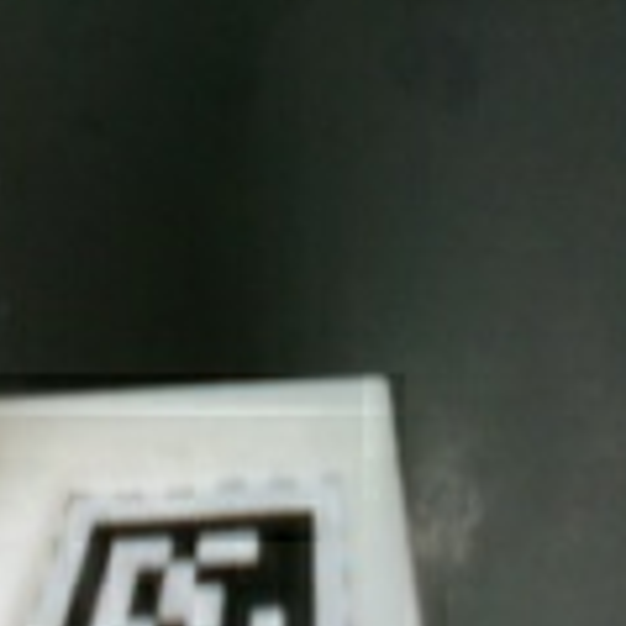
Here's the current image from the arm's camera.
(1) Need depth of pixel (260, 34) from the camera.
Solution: Approx. 129mm.
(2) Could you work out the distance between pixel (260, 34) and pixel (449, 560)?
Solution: Approx. 62mm.
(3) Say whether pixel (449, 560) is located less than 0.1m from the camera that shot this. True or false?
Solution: False.
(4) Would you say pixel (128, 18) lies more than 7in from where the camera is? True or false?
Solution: False.
